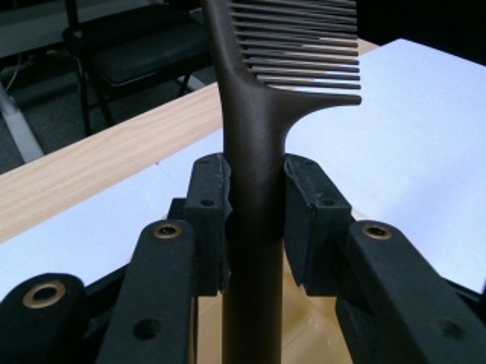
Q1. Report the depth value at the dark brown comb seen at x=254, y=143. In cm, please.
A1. The depth of the dark brown comb seen at x=254, y=143 is 10.1 cm.

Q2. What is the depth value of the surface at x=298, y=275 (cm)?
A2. The scene depth at the surface at x=298, y=275 is 9.0 cm.

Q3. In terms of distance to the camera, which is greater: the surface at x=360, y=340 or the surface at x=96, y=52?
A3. From the camera's viewpoint, the farther of the surface at x=360, y=340 and the surface at x=96, y=52 is the surface at x=96, y=52.

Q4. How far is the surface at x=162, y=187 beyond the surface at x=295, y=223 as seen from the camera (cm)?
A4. From the viewpoint, the surface at x=162, y=187 is farther than the surface at x=295, y=223 by approximately 16.4 cm.

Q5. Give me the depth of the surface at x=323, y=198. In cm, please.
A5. The estimated depth of the surface at x=323, y=198 from the camera is 8.4 cm.

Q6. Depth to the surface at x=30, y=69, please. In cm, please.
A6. The surface at x=30, y=69 sits 156.8 cm from the camera.

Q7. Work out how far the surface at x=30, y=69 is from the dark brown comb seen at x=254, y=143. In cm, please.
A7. Measured point to point, the surface at x=30, y=69 and the dark brown comb seen at x=254, y=143 are 188.0 cm apart.

